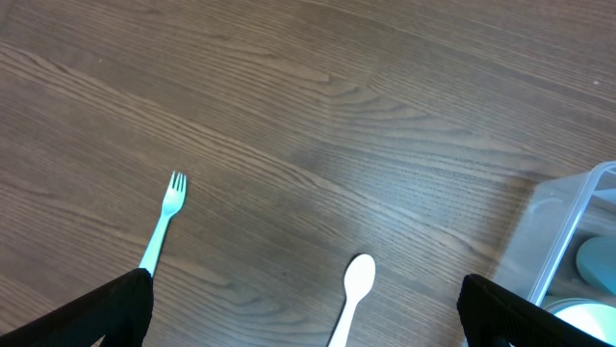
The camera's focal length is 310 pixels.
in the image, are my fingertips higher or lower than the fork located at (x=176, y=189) Lower
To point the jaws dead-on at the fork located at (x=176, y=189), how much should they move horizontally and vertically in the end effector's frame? Left by 16.6 centimetres, down by 11.6 centimetres
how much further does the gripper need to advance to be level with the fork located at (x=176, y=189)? 27.0 centimetres
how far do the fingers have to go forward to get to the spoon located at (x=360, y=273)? 20.5 centimetres
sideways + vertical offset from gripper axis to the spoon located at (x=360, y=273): Right by 6.0 centimetres, down by 19.0 centimetres
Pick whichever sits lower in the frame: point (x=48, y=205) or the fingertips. The fingertips
